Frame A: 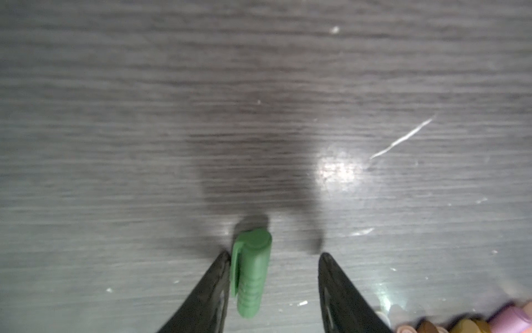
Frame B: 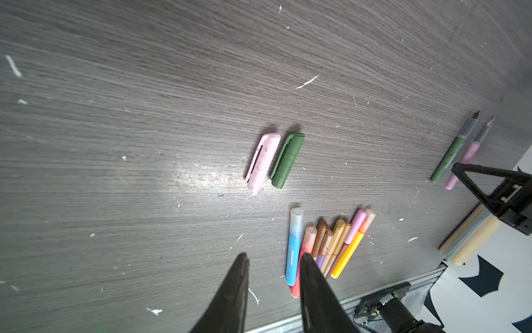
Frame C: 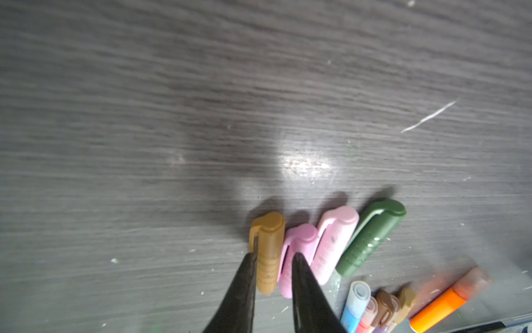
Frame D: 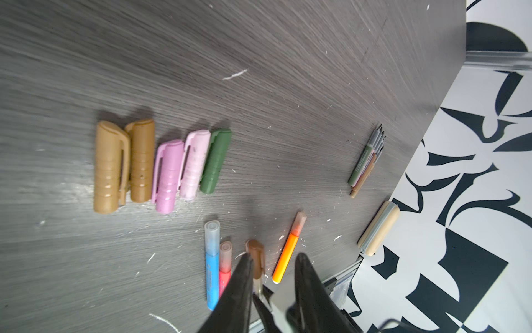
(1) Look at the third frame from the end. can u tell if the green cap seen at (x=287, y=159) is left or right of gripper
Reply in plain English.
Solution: The answer is right.
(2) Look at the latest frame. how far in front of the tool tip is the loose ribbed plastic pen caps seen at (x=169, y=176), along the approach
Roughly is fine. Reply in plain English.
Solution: About 6 cm, forward only.
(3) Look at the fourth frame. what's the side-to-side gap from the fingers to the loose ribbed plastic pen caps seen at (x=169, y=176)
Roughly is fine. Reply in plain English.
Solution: My estimate is 8 cm to the left.
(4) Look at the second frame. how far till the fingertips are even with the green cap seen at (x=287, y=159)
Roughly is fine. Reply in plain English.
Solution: Approx. 10 cm.
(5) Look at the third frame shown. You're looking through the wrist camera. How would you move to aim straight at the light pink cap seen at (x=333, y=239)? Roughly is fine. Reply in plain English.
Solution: Go 3 cm to the right and 1 cm up.
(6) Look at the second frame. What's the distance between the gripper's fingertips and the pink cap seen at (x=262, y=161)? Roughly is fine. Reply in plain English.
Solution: That's about 9 cm.
